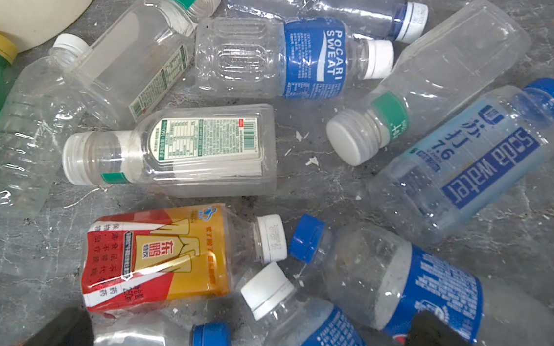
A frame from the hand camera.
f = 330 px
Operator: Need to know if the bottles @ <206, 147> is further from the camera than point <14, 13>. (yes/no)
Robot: No.
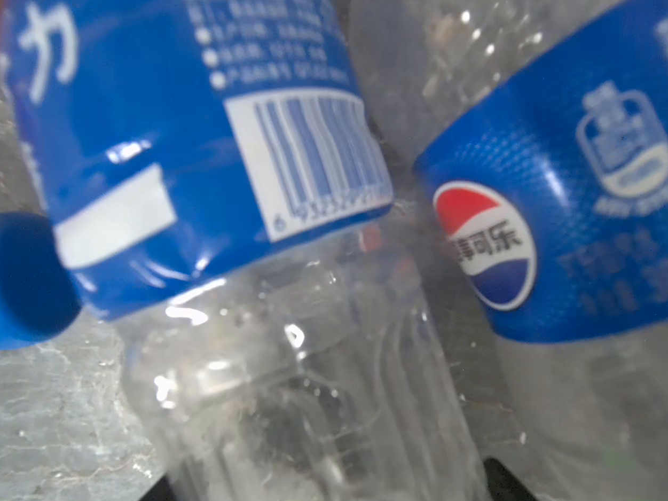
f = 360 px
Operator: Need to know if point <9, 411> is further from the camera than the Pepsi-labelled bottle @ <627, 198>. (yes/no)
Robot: Yes.
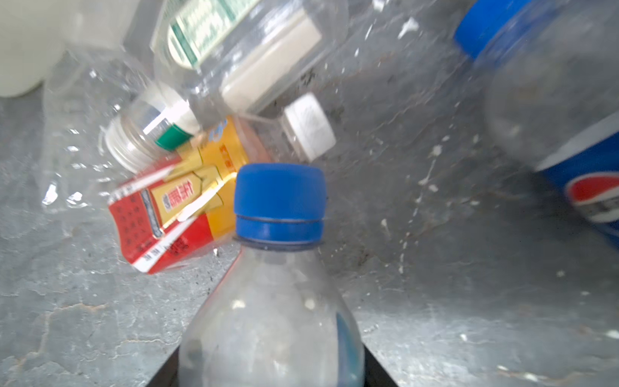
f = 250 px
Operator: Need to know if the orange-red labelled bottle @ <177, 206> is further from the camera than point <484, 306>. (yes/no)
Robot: No.
